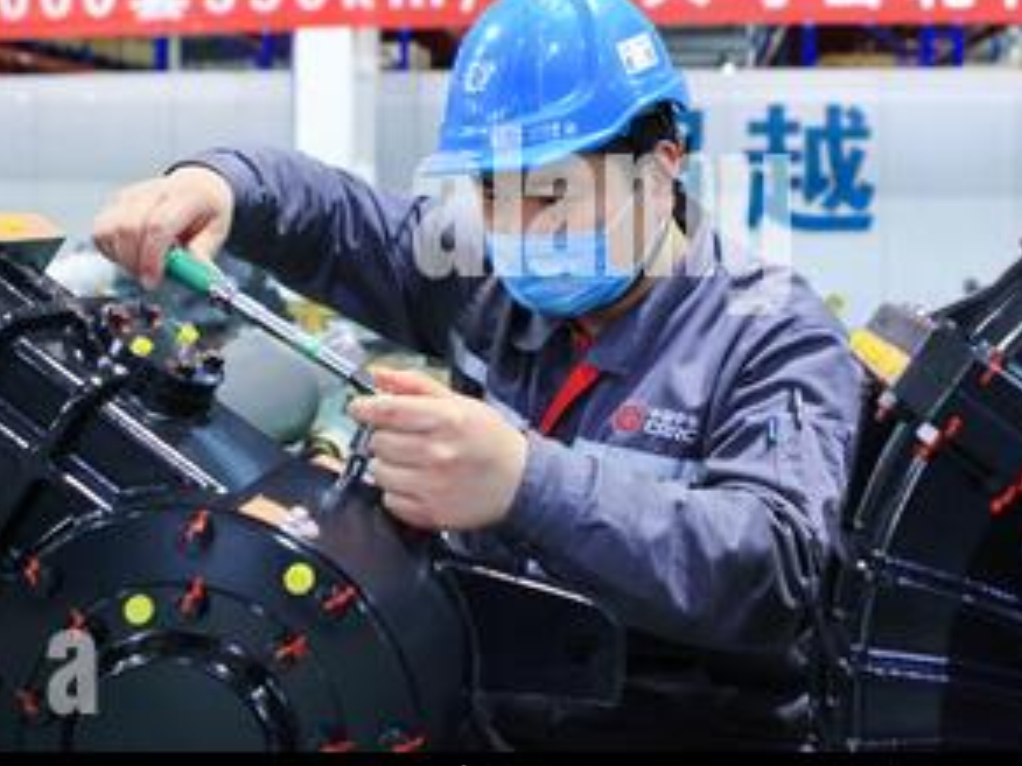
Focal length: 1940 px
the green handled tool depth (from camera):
1.9 meters.
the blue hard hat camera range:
2.0 meters.
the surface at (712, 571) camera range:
1.8 meters.
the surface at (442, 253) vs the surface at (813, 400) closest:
The surface at (813, 400).
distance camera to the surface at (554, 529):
1.7 meters.
